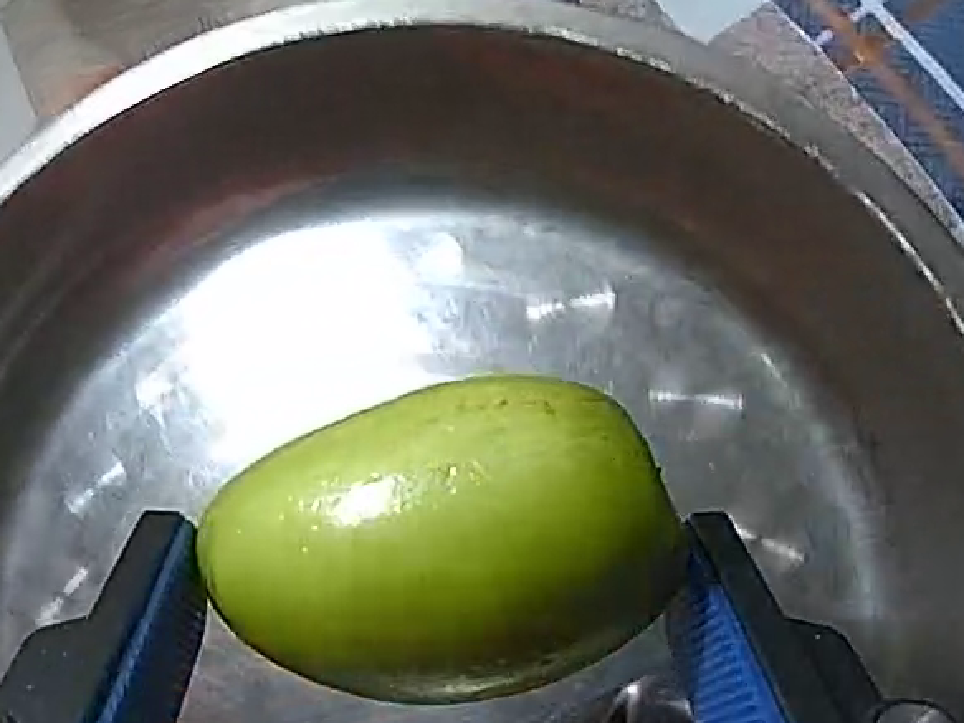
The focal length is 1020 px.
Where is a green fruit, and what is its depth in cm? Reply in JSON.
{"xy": [452, 543], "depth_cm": 9.8}
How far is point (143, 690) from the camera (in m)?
0.092
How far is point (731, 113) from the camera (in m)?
0.164
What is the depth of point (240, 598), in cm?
10.8
